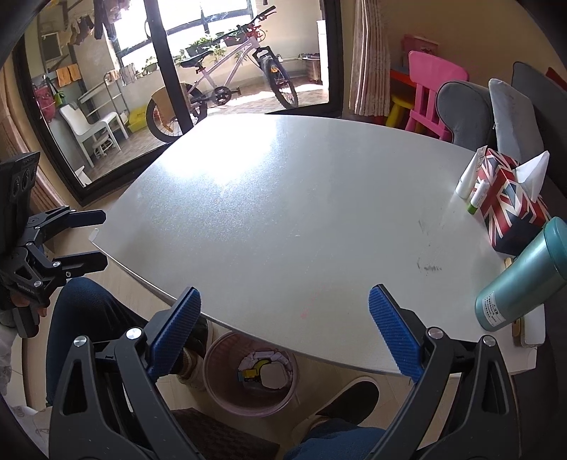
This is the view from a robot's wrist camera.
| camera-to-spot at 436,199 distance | 31 cm |
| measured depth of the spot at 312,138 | 46 cm |
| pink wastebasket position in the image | 251,375 |
